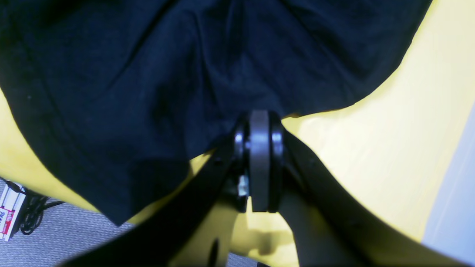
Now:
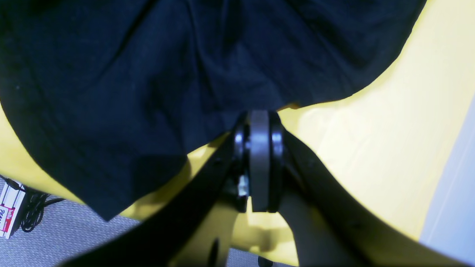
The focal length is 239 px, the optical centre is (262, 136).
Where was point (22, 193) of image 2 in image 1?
[22, 195]
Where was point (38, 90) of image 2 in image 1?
[48, 99]
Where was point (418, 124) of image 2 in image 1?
[418, 132]
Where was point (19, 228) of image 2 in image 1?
[19, 230]
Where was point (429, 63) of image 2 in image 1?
[429, 72]
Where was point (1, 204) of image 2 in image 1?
[1, 206]
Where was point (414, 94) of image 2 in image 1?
[414, 102]
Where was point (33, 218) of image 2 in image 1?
[32, 221]
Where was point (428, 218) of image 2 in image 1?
[428, 225]
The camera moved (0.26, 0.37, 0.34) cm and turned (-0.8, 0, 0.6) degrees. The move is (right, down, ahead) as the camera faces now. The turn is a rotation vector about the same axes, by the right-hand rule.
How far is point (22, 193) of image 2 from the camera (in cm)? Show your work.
Match in image 1: (22, 195)
Lens distortion: small
Without the rotation = (22, 195) rotated by (0.8, 0, -0.6) degrees = (23, 194)
Parallax in x = 23 - 22 = 1 px, too small to triangulate
Depth by eye: about 72.5 cm
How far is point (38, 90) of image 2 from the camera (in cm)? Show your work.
Match in image 1: (48, 99)
Lens distortion: small
Without the rotation = (48, 99) rotated by (0.8, 0, -0.6) degrees = (47, 98)
Parallax in x = 47 - 38 = 9 px, too small to triangulate
Depth by eye: about 13.6 cm
